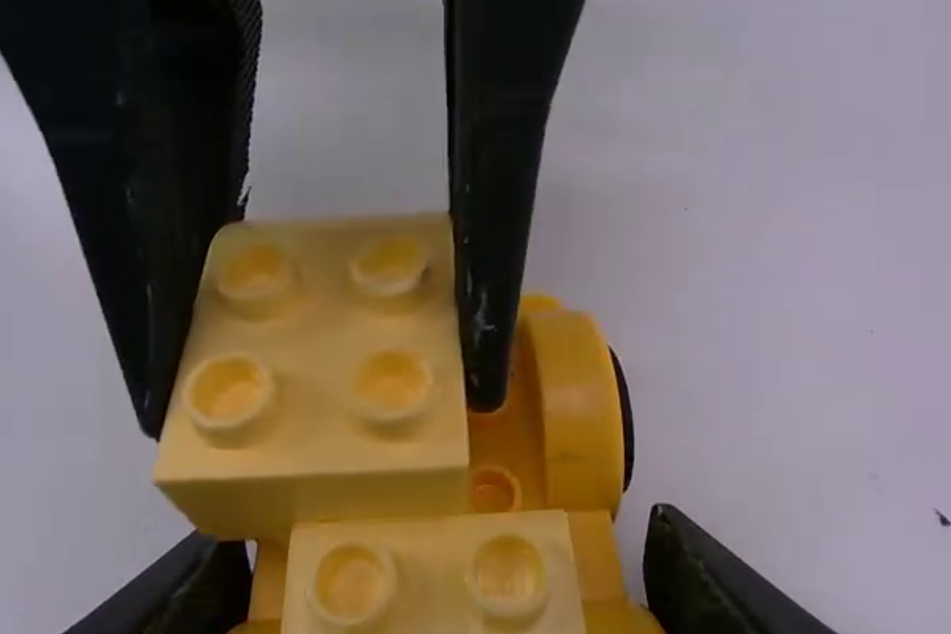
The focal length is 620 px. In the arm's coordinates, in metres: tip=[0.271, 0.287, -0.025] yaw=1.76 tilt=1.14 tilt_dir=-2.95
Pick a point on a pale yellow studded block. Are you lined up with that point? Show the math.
Pale yellow studded block: pixel (435, 612)
Going straight down, the gripper lands at: (450, 544)
Error right in the picture: about -0.002 m
Error up in the picture: about -0.016 m
Picture right, in the arm's axes = (cos(yaw), sin(yaw)) = (cos(1.76), sin(1.76)) = (-0.188, 0.982)
Picture up, in the arm's axes = (-sin(yaw), cos(yaw)) = (-0.982, -0.188)
Move = error right * picture right + error up * picture up = -0.002 * (-0.188, 0.982) + (-0.016) * (-0.982, -0.188) = (0.016, 0.001) m
Goal = tip + move = (0.271, 0.287) + (0.016, 0.001) = (0.287, 0.288) m
Distance to move = sqrt(0.016^2 + 0.001^2) = 0.016 m
Lined up (within 0.02 m)? 0.016 < 0.02, so yes
